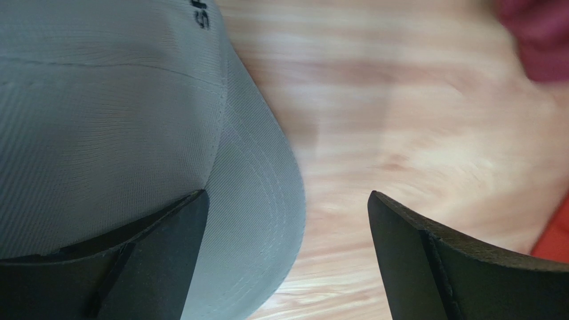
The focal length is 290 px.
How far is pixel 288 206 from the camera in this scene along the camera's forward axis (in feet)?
0.654

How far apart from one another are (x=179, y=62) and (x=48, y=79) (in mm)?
52

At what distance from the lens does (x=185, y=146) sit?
0.501ft

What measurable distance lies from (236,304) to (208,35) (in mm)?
186

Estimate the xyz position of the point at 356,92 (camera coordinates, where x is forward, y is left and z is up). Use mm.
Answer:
(179, -42, 44)

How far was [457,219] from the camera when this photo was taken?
0.267 meters

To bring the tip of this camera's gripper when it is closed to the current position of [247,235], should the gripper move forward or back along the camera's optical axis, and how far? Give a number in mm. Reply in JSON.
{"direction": "forward", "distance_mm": 43}

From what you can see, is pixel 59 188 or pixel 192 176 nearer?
pixel 59 188

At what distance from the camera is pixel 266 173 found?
0.181 meters

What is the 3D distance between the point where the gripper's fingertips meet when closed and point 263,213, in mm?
48

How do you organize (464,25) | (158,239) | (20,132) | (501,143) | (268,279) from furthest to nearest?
(501,143)
(268,279)
(464,25)
(20,132)
(158,239)

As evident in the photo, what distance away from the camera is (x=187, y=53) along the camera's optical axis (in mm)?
137

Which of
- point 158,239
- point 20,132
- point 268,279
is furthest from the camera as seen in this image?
point 268,279

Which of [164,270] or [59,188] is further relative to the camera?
[59,188]

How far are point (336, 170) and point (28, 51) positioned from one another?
169mm

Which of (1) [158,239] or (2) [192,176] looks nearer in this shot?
(1) [158,239]

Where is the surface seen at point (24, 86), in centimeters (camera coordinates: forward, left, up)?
(11.4, 10.6, 3.1)

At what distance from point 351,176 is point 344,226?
0.044 metres

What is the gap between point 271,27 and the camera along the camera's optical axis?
0.149 meters

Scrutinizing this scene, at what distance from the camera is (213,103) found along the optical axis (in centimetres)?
15.1

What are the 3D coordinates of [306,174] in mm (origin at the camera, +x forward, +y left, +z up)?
(195, -12, -8)

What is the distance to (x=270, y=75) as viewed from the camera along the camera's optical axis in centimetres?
15.9

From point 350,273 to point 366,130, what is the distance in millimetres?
133

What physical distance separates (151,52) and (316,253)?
0.179 m

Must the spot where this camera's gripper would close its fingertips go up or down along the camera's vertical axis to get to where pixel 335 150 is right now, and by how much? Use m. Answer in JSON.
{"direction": "up", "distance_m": 0.027}

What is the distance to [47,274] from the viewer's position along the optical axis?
0.052 meters

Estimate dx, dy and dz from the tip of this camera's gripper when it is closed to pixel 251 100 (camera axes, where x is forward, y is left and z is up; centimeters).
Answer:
(1.0, 2.0, 5.3)
